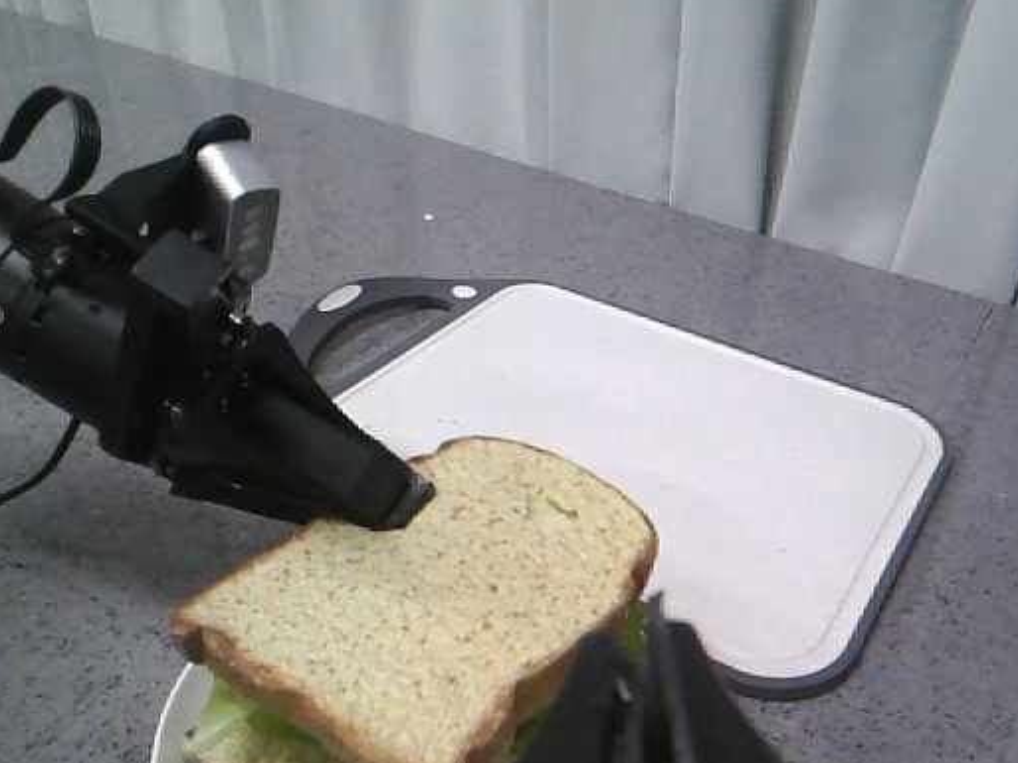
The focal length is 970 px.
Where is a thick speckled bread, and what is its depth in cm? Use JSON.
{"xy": [410, 643], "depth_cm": 30.8}
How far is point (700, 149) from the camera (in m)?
0.757
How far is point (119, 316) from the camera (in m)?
0.317
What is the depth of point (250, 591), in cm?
31.9
